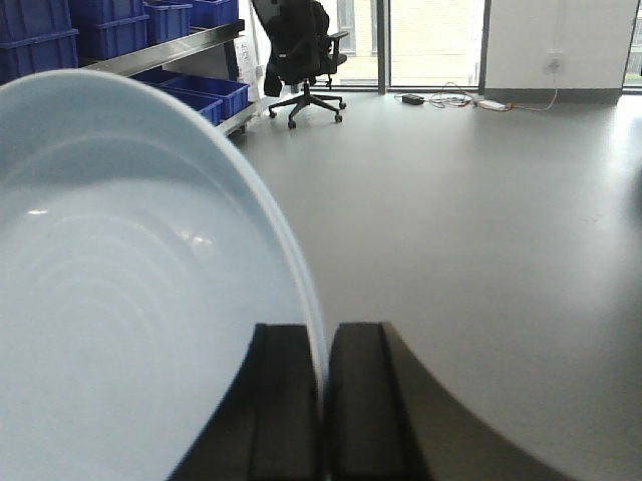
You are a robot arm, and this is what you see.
(1) Guess how far the spot at pixel (501, 144) is from the lens. (in feet) A rough figure will do.
Solution: Approximately 10 feet.
(2) Which one is more distant from the lens: the plate at pixel (131, 302) or the spot at pixel (336, 112)?
Solution: The spot at pixel (336, 112), I'd say.
(3) Which object, the spot at pixel (623, 126) or the spot at pixel (116, 254), has more distance to the camera?
Solution: The spot at pixel (623, 126) is farther.
(4) How far off is the spot at pixel (182, 19) from whoever took this picture in feet? A rough figure will do.
Solution: Approximately 9 feet.
(5) Is the separation between the spot at pixel (257, 366) and the camera under 0.68 feet? Answer yes or no.
Solution: yes
